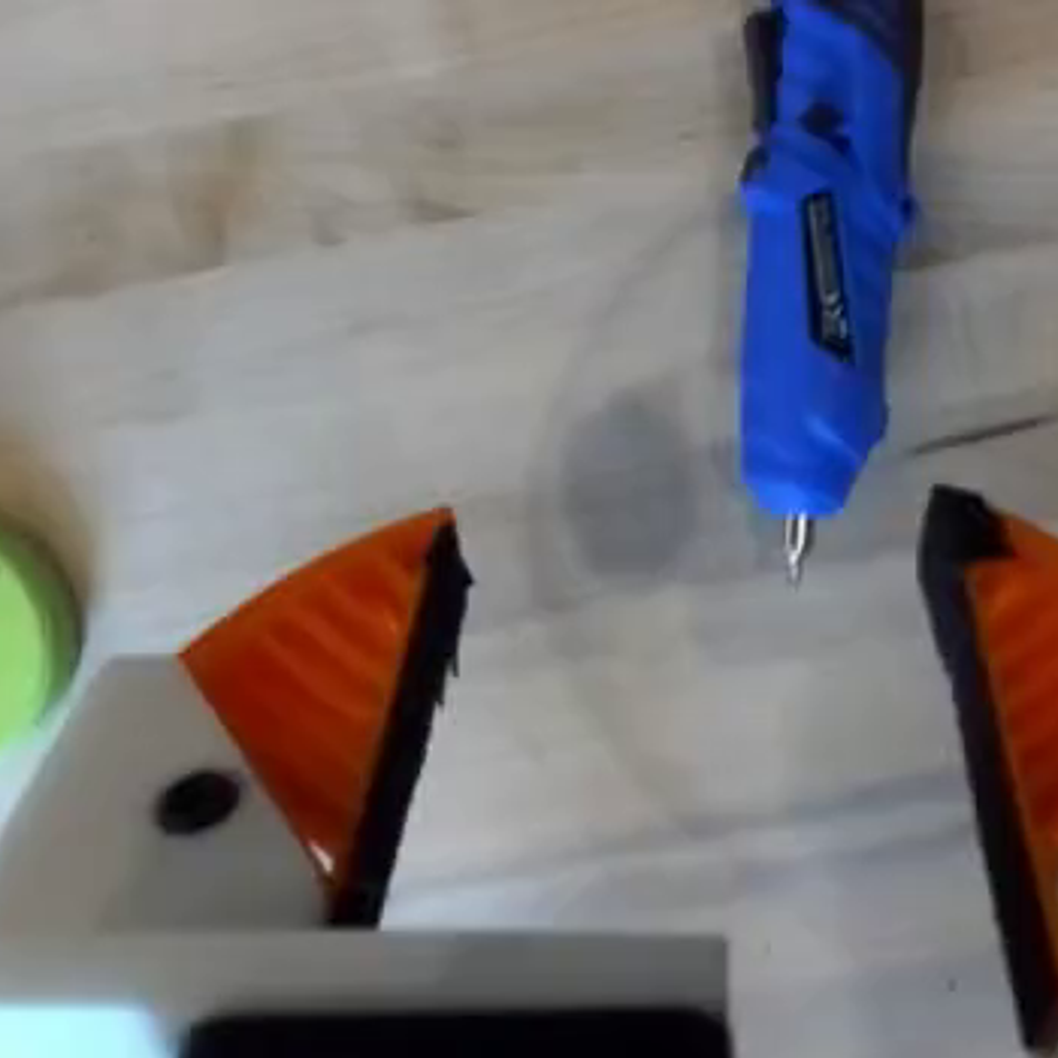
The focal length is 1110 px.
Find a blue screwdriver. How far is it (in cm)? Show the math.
Pixel: (835, 49)
Edge pixels: (748, 289), (890, 292)
Span in the image = sqrt((890 - 748)^2 + (292 - 289)^2) = 142 px
True span: about 4.7 cm
Distance = focal length * true span / span in the image = 1110 * 4.7 / 142 = 36.7 cm
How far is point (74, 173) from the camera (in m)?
0.405
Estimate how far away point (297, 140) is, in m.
0.403
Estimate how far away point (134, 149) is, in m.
0.404
